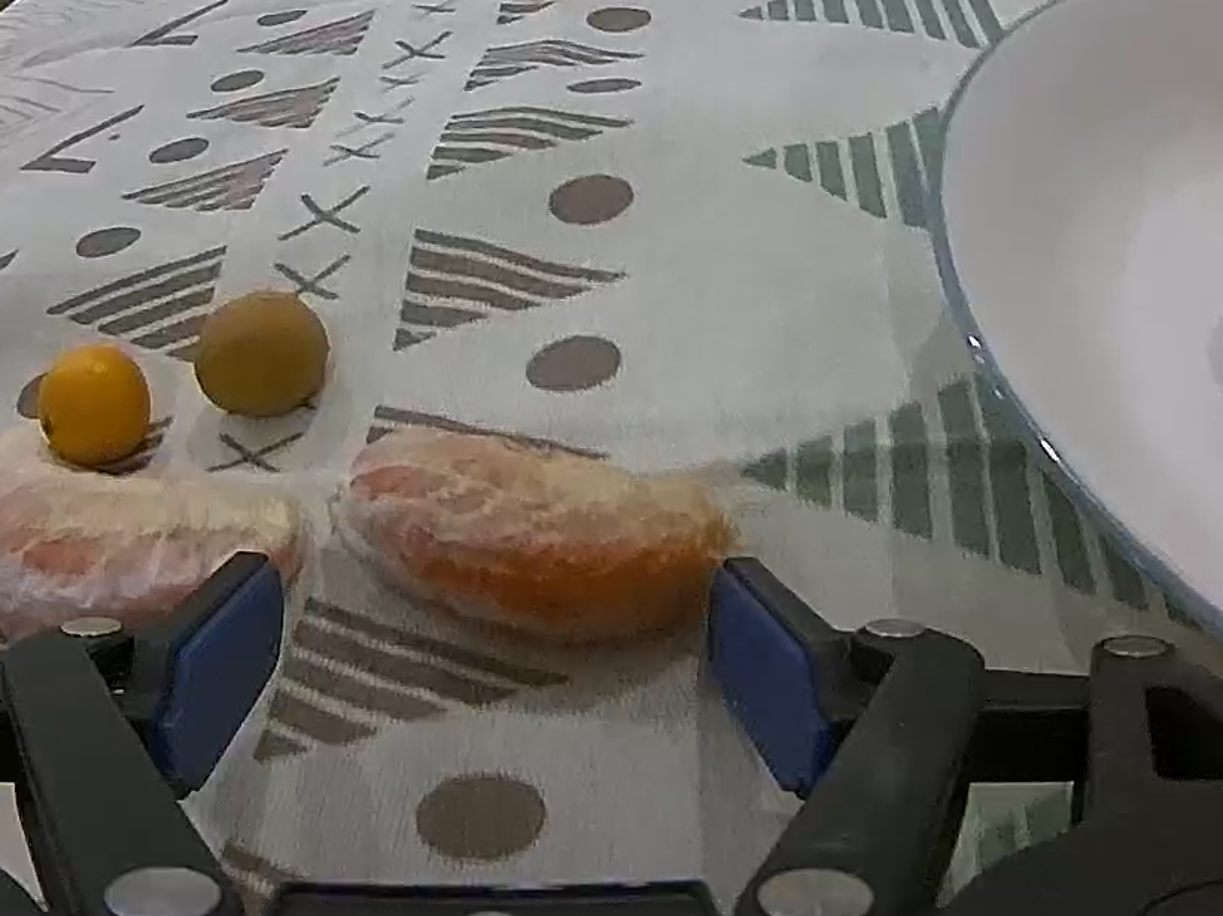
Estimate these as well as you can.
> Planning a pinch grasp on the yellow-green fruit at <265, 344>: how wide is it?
2.7 cm
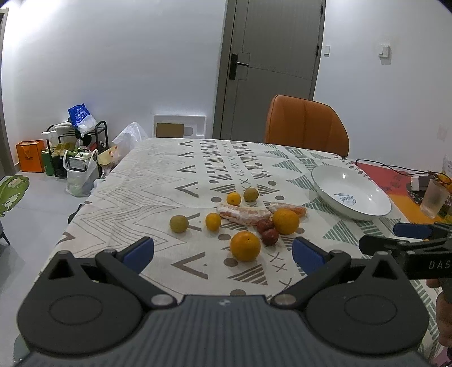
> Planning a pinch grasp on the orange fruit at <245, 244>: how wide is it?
3.8 cm
